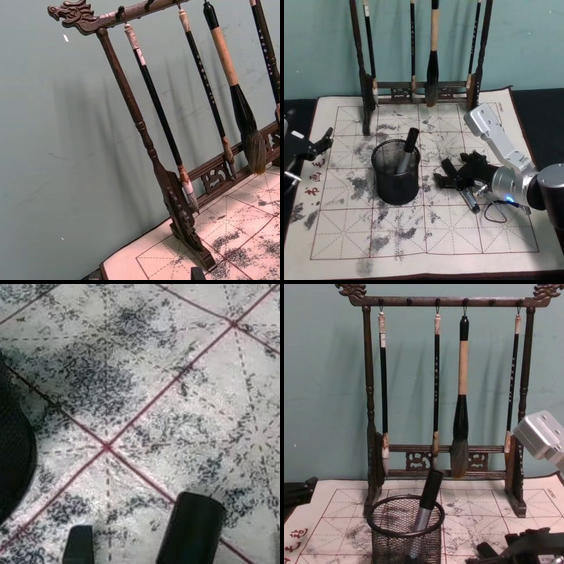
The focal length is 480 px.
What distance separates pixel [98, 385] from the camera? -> approximately 22.9 centimeters
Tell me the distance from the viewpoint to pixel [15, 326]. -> approximately 25.1 centimeters
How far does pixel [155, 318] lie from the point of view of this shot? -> approximately 25.2 centimeters
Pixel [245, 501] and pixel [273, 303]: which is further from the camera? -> pixel [273, 303]
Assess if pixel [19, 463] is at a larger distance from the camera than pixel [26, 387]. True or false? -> false
